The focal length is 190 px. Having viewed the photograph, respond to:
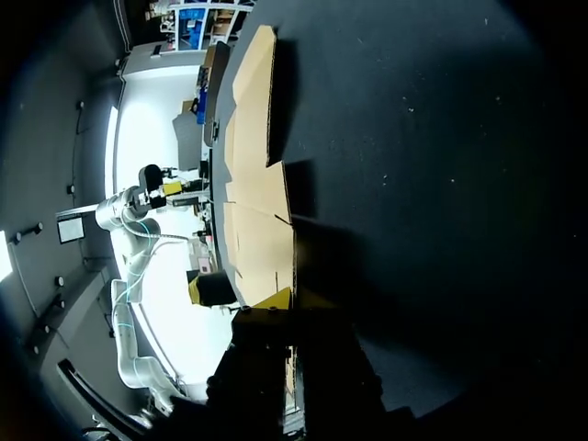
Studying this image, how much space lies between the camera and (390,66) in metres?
0.051

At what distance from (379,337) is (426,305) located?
1.31 inches

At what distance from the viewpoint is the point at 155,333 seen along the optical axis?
2.655 m

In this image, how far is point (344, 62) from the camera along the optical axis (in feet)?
0.230

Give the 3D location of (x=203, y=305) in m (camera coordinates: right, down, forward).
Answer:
(-1.305, 1.191, 2.324)

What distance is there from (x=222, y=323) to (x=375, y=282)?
4004 millimetres

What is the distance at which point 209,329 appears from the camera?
10.211ft

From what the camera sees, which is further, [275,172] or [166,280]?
[166,280]

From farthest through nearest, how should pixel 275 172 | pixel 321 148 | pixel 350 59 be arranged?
1. pixel 275 172
2. pixel 321 148
3. pixel 350 59

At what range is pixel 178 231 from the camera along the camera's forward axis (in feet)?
8.996

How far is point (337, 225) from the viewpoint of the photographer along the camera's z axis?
9.8cm

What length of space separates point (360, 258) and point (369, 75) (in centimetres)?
8.2

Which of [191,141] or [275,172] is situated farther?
[191,141]

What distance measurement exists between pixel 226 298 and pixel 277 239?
2.700 m

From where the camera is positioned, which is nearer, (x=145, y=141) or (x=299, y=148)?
(x=299, y=148)

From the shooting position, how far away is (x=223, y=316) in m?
3.219

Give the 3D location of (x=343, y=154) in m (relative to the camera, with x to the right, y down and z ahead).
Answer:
(0.022, -0.031, 0.086)

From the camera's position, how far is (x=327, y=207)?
0.103 metres

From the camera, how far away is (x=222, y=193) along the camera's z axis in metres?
0.501

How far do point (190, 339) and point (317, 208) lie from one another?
431.9cm

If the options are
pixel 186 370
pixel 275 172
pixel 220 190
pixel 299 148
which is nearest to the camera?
pixel 299 148

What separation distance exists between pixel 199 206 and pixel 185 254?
48.46 inches

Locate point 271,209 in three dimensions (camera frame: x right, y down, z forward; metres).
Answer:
(-0.020, -0.009, 0.159)
